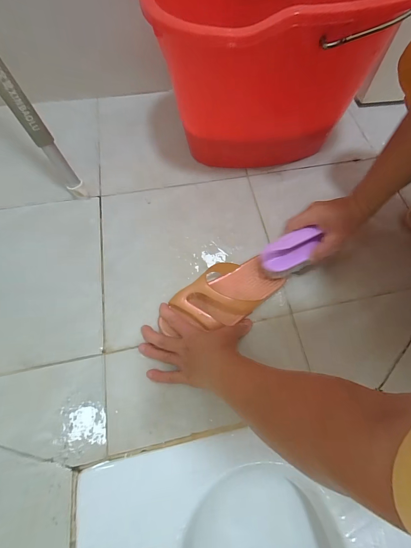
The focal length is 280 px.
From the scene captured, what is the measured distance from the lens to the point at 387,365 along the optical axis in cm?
42.4

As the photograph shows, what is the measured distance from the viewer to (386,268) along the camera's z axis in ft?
1.611

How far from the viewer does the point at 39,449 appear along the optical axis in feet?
1.351

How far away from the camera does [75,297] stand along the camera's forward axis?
0.492 metres

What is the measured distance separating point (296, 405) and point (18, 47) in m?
0.946

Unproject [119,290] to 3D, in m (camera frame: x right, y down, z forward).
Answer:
(-0.139, 0.022, 0.484)

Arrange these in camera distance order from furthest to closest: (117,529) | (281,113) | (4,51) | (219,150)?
(4,51) > (219,150) > (281,113) > (117,529)

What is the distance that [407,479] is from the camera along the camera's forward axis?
5.99 inches

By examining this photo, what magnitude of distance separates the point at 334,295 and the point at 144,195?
406mm

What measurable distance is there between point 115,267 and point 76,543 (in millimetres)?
352

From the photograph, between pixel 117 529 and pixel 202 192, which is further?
pixel 202 192

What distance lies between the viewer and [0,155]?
23.32 inches

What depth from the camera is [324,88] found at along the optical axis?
40.5cm

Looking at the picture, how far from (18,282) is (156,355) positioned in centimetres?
27.7

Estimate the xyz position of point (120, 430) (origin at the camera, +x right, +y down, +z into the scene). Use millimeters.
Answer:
(-112, 210, 414)

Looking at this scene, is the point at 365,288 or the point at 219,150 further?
the point at 219,150

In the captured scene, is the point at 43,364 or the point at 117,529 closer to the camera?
the point at 117,529

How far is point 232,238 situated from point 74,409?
35.9 centimetres

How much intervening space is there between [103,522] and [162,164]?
571 millimetres

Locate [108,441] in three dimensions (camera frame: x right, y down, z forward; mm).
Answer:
(-127, 221, 409)

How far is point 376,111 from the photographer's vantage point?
2.120ft

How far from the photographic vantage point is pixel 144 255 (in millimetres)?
509

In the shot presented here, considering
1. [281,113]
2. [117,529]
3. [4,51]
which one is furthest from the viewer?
[4,51]
